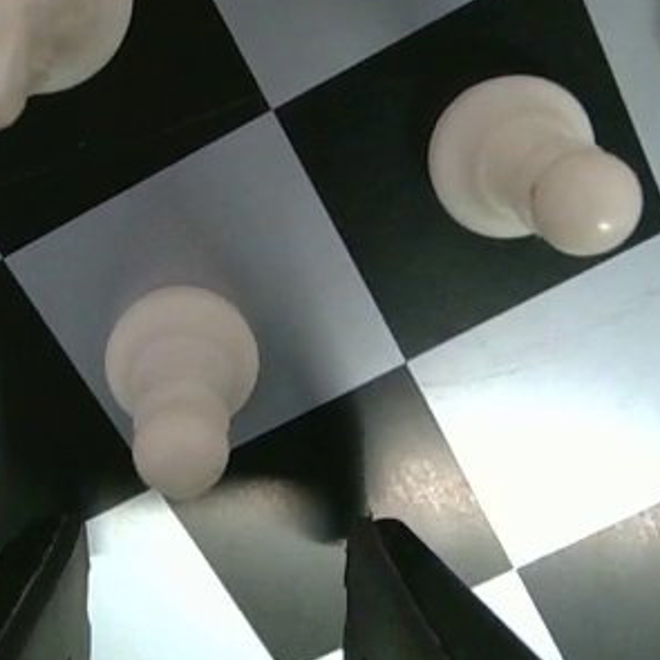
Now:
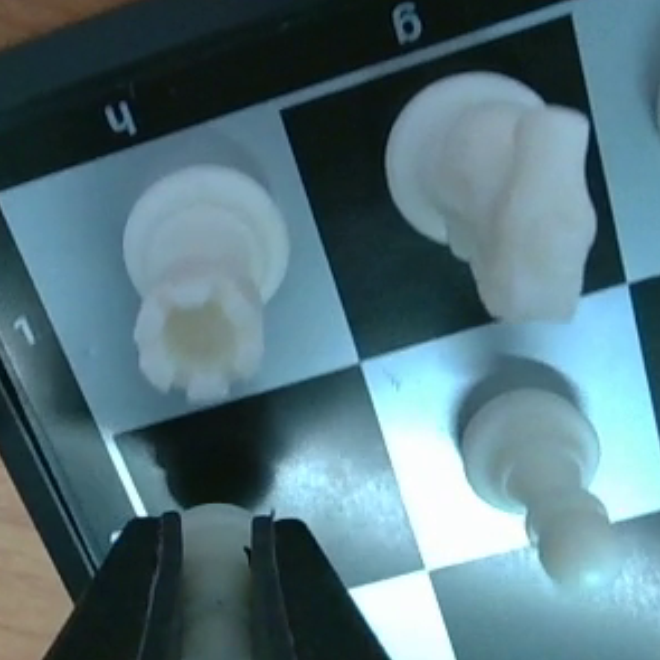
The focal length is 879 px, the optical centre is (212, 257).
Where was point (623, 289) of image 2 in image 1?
[269, 118]
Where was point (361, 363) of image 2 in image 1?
[5, 259]
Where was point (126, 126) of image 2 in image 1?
out of view
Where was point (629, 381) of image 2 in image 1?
[311, 224]
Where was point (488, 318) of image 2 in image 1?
[130, 180]
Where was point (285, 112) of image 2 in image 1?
out of view
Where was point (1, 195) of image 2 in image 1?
out of view
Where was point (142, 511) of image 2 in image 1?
out of view
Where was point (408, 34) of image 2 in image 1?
out of view
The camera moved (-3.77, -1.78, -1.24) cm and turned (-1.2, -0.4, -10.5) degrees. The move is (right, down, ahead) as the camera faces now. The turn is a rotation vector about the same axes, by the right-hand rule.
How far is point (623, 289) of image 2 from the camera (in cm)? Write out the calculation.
Match in image 1: (269, 118)
Lens distortion: small
Corrected for the turn = (269, 118) rotated by (1.2, 0.4, 10.5) degrees = (302, 112)
Parallax in x = 302 - 623 = -321 px
Pixels from centre = 302 - 212 = 90 px
Depth = (focal length × move right - pixels from centre × move ahead) / parallax = (879 × (-3.77) - 90 × (-1.24)) / (-321) = (-3313.83 - (-111.6)) / (-321) = -3202.23 / (-321) = 10.0 cm
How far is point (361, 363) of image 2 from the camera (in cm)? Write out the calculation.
Match in image 1: (5, 259)
Lens distortion: small
Corrected for the turn = (5, 259) rotated by (1.2, 0.4, 10.5) degrees = (16, 204)
Parallax in x = 16 - 361 = -345 px
Pixels from centre = 16 - 212 = -196 px
Depth = (focal length × move right - pixels from centre × move ahead) / parallax = (879 × (-3.77) - (-196) × (-1.24)) / (-345) = (-3313.83 - 243.04) / (-345) = -3556.87 / (-345) = 10.3 cm
